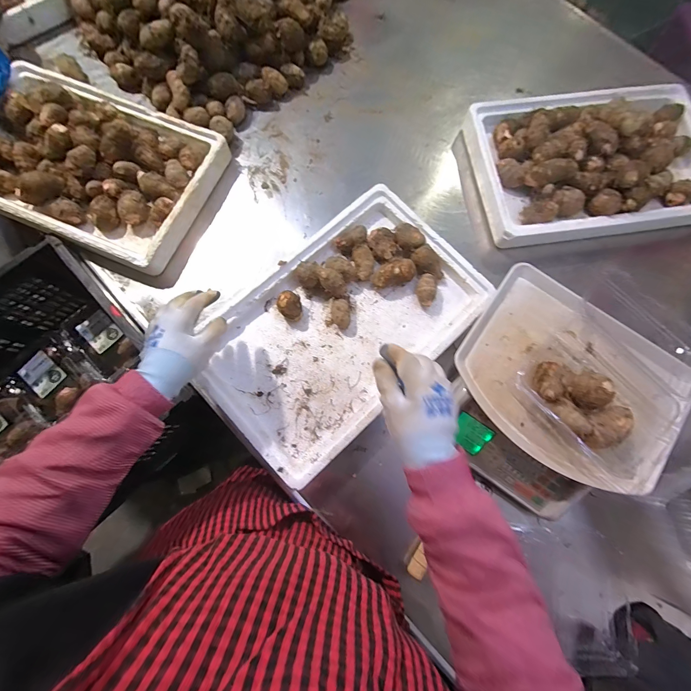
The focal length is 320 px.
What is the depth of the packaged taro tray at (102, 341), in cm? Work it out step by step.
Edges: (66, 321), (117, 377)
Real size ≈ 15.9 cm
Apparent size = sqrt((117 - 66)^2 + (377 - 321)^2) = 76 px
Depth = focal length * real size / apparent size = 320 * 15.9 / 76 = 66.9 cm
